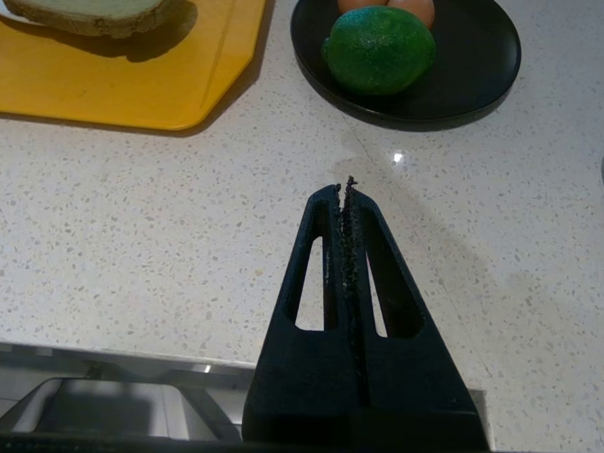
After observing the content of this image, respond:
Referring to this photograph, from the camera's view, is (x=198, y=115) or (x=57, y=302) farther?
(x=198, y=115)

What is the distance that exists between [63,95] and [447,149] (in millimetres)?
315

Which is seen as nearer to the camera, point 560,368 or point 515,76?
point 560,368

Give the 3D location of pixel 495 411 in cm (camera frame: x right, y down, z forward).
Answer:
(11.6, 11.1, 26.2)

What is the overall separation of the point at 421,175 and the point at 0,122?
33.4cm

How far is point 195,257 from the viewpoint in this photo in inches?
11.71

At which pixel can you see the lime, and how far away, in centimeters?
(379, 48), 31.8 centimeters

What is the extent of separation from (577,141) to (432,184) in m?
0.14

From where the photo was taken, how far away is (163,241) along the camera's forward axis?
302 millimetres

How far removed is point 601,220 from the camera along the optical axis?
32.7 centimetres

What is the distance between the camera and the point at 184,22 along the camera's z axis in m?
0.40

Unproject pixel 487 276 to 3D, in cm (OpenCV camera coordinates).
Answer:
(12.8, 3.4, 30.2)

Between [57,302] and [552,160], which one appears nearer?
[57,302]

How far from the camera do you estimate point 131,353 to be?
26.6 centimetres

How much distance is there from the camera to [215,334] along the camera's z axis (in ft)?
0.90

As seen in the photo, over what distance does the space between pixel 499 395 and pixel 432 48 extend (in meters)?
0.24

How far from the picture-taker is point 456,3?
41.9cm

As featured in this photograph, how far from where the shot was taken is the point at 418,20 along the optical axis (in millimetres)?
325
